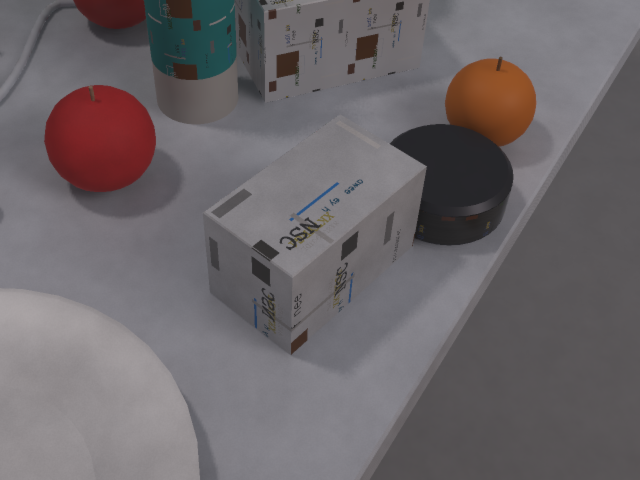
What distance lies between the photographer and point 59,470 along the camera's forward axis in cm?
44.8

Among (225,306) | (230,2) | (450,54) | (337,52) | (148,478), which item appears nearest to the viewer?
(148,478)

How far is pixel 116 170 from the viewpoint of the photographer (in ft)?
1.801

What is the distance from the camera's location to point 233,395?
48.5cm

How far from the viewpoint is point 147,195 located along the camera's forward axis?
0.584 m

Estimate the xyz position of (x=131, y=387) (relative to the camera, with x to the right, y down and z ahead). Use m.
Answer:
(-0.100, 0.078, 0.468)

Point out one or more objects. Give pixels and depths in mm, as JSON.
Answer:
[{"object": "box", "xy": [312, 230], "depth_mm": 472}]

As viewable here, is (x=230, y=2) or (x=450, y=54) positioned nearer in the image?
(x=230, y=2)

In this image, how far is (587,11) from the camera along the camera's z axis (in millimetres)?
746

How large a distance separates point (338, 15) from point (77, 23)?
22.8 centimetres

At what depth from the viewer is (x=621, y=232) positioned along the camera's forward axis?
1.750 meters

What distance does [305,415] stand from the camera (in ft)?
1.570

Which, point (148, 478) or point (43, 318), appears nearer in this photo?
point (148, 478)

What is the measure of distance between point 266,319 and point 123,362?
8.2 centimetres

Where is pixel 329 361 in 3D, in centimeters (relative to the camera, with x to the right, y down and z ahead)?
(0.5, 6.9, 50.2)

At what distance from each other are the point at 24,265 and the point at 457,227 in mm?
268

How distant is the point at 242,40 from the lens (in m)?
0.665

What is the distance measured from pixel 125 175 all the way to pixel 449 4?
0.340 metres
